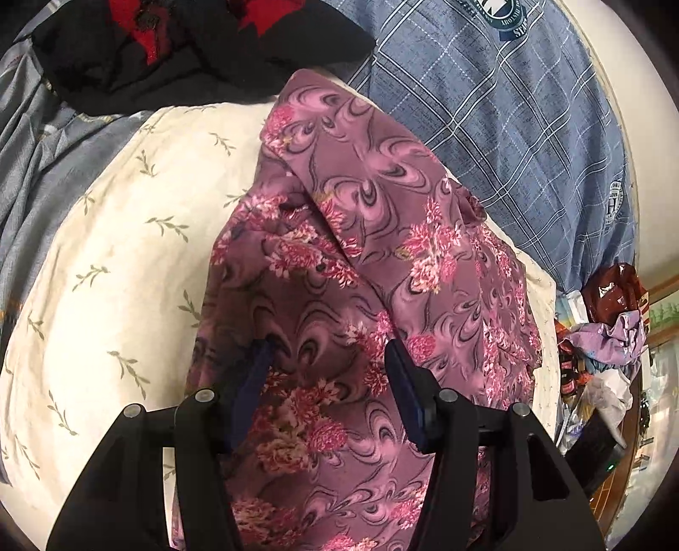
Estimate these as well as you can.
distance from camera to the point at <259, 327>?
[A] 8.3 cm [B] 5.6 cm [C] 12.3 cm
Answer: C
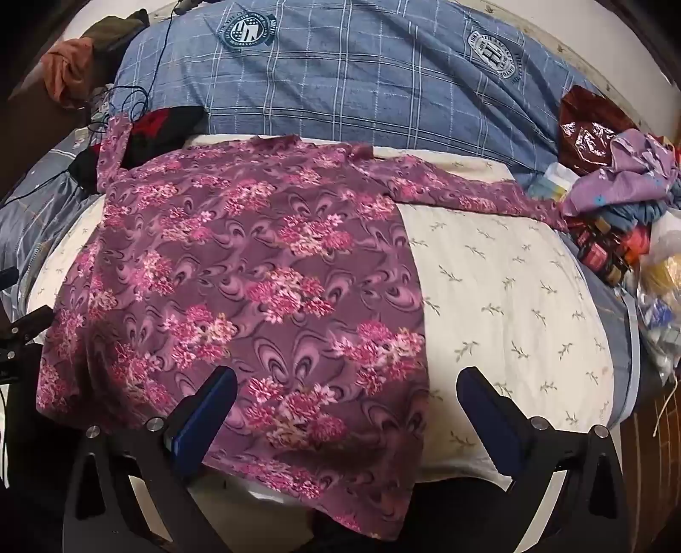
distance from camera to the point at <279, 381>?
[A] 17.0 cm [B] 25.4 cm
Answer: A
